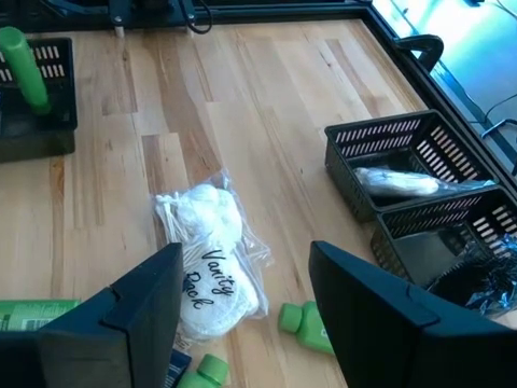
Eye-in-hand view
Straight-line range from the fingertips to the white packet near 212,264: 19.5 cm.
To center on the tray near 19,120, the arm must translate left.
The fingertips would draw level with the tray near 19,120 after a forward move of 31.9 cm.
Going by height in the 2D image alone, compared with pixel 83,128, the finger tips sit lower.
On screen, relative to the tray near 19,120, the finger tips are lower.
